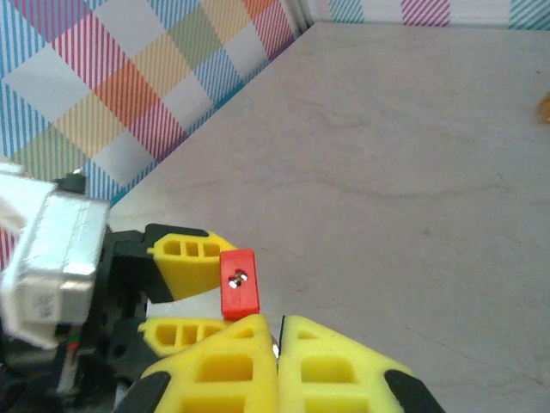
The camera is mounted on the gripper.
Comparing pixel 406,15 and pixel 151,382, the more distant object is pixel 406,15.
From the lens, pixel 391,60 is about 0.55 metres away.
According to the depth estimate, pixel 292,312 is 0.36 metres from the camera.
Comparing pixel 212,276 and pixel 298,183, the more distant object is pixel 298,183.
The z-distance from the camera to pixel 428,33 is 0.56 metres.
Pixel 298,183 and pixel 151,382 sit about 0.42 metres from each other.
